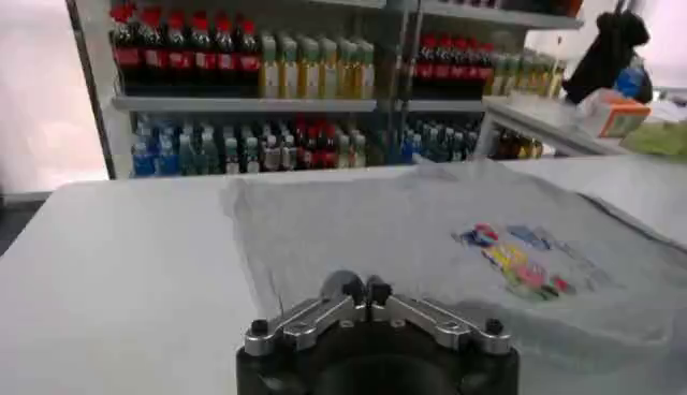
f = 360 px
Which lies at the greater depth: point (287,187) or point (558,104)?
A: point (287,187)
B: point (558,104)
B: point (558,104)
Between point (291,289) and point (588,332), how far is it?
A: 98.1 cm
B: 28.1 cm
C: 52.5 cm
B: 28.1 cm
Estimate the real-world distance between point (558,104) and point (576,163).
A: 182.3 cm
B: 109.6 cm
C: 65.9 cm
C: 65.9 cm
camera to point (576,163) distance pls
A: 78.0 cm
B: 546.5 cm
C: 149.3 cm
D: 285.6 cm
A: 78.0 cm
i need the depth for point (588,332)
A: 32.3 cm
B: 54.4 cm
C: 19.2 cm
A: 32.3 cm
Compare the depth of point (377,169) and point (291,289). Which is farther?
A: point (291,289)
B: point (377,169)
B: point (377,169)
